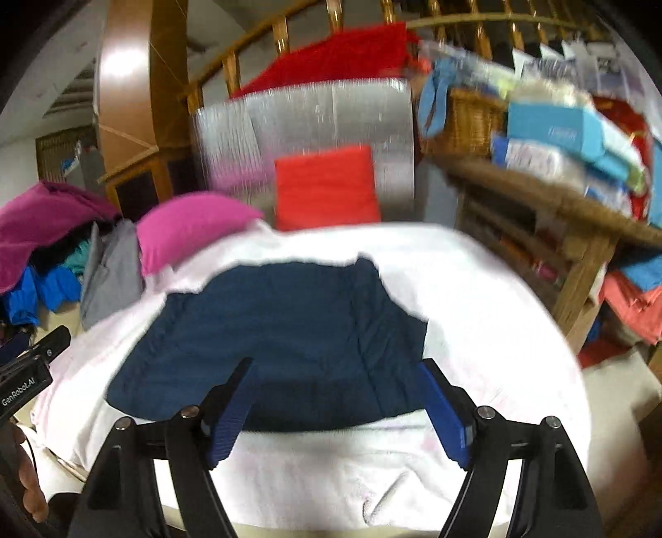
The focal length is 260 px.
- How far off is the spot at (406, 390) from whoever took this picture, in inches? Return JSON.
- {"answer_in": 10.5}
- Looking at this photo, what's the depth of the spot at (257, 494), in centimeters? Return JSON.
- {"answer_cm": 21.1}
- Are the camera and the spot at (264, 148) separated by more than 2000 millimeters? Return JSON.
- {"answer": false}
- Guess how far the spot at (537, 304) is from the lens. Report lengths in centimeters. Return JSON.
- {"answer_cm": 43.5}
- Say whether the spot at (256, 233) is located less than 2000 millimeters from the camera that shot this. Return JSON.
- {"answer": true}
